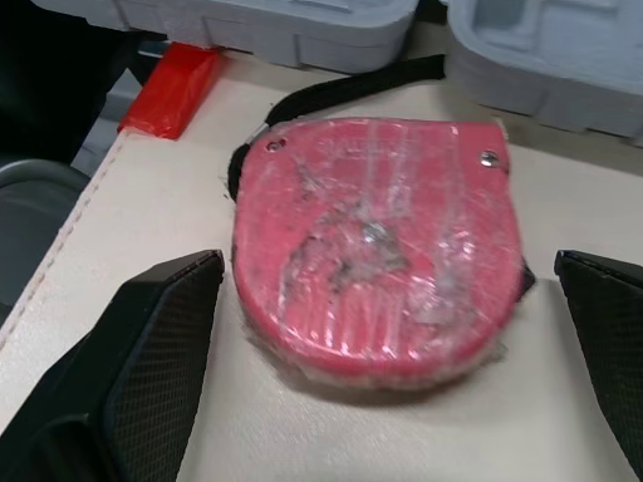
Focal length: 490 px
- sensor-to-pixel (349,301) distance: 3.2 inches
- depth to pixel (323,375): 3.1 inches
- closest between pixel (109,5) and pixel (495,177): pixel (495,177)
- pixel (569,118) z distance from camera: 4.5 inches
- nearer item, pixel (564,455) vs pixel (170,158): pixel (564,455)
